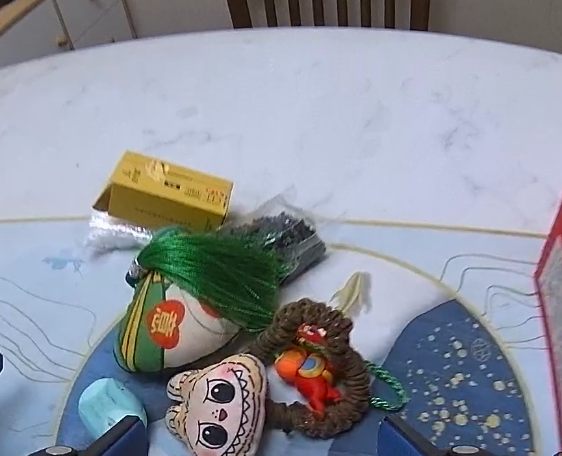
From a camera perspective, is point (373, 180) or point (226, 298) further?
point (373, 180)

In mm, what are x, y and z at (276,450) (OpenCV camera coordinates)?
(-2, 102, 207)

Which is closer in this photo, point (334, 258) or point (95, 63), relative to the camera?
point (334, 258)

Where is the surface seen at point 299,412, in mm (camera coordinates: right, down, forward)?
(9, 82, 207)

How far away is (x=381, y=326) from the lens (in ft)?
0.817

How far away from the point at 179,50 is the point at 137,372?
39.4cm

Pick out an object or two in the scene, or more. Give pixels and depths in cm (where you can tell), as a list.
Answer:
- woven ring (319, 376)
- doll-face plush (220, 412): 19.0 cm

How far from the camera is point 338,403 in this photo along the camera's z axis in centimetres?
21.3

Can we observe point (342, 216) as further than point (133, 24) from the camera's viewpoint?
No

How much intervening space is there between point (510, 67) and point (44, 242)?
0.446 m

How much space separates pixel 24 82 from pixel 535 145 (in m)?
0.568

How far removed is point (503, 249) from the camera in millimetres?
277

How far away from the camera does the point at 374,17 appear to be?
1034mm

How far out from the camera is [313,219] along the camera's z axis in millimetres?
308

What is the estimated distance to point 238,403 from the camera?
19.0 centimetres

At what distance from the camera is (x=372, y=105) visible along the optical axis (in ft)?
1.289

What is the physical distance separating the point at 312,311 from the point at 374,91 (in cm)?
27.1

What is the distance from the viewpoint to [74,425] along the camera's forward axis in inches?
8.83
